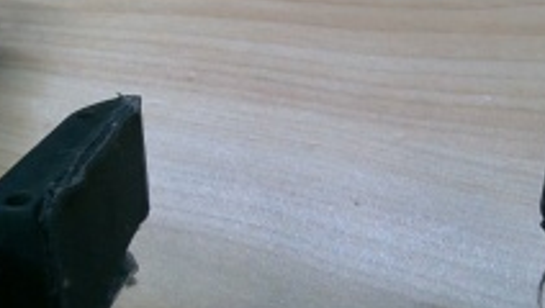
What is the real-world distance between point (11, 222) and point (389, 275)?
0.282 feet

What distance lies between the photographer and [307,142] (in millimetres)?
147

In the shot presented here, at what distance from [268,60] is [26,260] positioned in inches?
4.21

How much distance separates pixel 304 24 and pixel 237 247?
7.4cm

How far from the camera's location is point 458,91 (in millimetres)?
153

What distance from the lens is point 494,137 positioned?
145mm

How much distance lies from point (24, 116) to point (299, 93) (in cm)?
7.6

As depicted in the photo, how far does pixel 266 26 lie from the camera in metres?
0.170

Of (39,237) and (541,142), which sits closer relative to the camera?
(39,237)

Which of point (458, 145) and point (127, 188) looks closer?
point (127, 188)

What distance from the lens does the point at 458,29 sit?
0.166 meters

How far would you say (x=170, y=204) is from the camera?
0.459 ft

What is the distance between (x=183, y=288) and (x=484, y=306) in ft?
0.219

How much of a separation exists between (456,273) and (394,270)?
1.4 centimetres

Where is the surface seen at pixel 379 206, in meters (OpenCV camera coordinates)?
(0.026, 0.013, 0.137)

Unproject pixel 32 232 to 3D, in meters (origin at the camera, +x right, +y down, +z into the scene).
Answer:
(-0.027, 0.009, 0.066)

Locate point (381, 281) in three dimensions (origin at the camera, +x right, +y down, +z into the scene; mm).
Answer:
(25, 29, 127)

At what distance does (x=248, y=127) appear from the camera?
0.151m

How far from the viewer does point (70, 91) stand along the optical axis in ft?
0.525

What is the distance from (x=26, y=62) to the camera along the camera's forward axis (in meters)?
0.167

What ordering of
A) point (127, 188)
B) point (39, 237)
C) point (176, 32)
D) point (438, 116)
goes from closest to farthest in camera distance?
point (39, 237) < point (127, 188) < point (438, 116) < point (176, 32)

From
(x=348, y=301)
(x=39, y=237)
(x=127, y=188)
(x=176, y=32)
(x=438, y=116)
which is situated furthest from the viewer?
(x=176, y=32)

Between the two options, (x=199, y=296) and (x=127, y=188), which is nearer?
(x=127, y=188)
